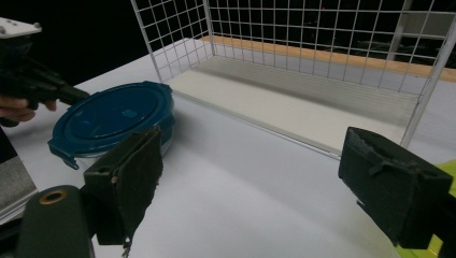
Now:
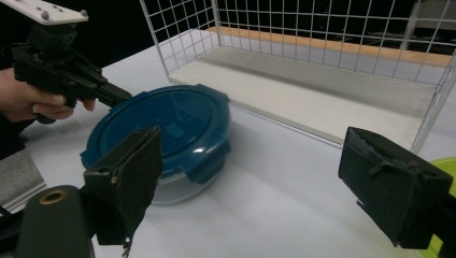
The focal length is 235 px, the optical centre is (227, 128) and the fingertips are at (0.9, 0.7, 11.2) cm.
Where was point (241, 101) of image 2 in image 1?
[234, 110]
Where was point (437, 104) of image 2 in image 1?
[417, 114]
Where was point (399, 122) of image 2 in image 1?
[384, 130]
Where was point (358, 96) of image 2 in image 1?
[346, 105]
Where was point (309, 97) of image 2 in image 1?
[299, 106]
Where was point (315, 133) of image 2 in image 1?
[306, 142]
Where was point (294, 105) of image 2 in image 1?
[285, 115]
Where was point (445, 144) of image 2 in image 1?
[427, 152]
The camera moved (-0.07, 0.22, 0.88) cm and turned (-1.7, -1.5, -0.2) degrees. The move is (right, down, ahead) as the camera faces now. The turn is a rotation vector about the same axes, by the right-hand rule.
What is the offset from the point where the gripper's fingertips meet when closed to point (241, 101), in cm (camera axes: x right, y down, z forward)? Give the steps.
Match in image 1: (234, 110)
Lens distortion: small
Corrected for the turn = (234, 110) rotated by (1.7, 1.5, 0.2) degrees = (240, 103)
Disparity in y = 103 - 101 = 2 px, too small to triangulate
Depth by eye ~ 34.7 cm
Right of the camera = (x - centre x) * depth / focal length = (241 - 227) * 34.7 / 235 = 2.1 cm
Down from the camera = (y - centre y) * depth / focal length = (101 - 128) * 34.7 / 235 = -4.0 cm
From the fingertips = (right, down, depth) - fingertips = (2.1, -4.0, 34.7) - (0.9, 0.7, 11.2) = (1.2, -4.7, 23.5) cm
Between the fingers? no
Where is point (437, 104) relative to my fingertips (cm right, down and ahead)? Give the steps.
Match in image 1: (417, 114)
Lens distortion: small
Corrected for the turn = (417, 114) rotated by (1.7, 1.5, 0.2) degrees = (428, 107)
Disparity in x = 428 - 437 = -9 px, too small to triangulate
Depth by eye ~ 19.7 cm
Right of the camera ~ 17.8 cm
Down from the camera ~ -2.0 cm
From the fingertips = (right, down, depth) - fingertips = (17.8, -2.0, 19.7) - (0.9, 0.7, 11.2) = (16.9, -2.7, 8.5) cm
Between the fingers? no
